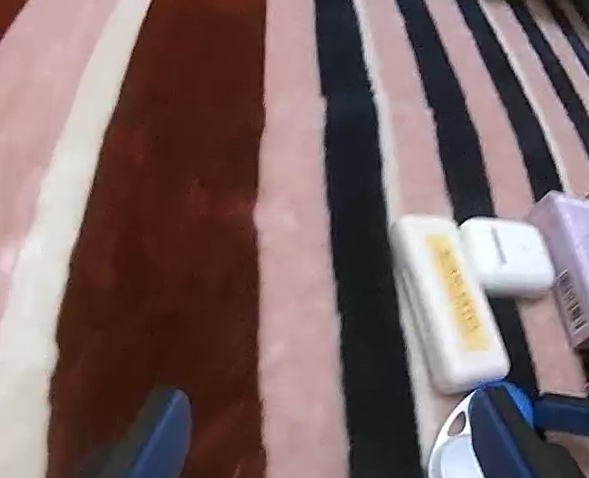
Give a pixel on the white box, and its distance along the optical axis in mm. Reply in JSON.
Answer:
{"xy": [448, 313], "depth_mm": 208}

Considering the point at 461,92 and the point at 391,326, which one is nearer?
the point at 391,326

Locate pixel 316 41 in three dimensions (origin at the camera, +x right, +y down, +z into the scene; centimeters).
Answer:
(1.3, -12.4, 30.9)

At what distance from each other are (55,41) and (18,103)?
2.01 inches

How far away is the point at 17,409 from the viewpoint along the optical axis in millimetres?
149

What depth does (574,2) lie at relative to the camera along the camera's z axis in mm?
534

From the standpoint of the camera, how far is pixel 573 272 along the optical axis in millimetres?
237

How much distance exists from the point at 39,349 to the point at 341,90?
0.209 meters

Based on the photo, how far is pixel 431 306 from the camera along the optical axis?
0.688ft

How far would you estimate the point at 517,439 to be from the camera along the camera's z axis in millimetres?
89

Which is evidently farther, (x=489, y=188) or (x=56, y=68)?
(x=489, y=188)

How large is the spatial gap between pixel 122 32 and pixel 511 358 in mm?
266

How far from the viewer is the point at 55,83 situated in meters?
0.230

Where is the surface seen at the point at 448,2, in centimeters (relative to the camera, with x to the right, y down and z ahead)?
(13.2, -21.1, 40.8)

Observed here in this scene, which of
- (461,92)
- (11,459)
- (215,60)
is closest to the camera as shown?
(11,459)

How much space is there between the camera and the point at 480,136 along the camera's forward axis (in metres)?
0.304

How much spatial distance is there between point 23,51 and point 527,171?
0.304 m

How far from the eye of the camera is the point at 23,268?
17.7cm
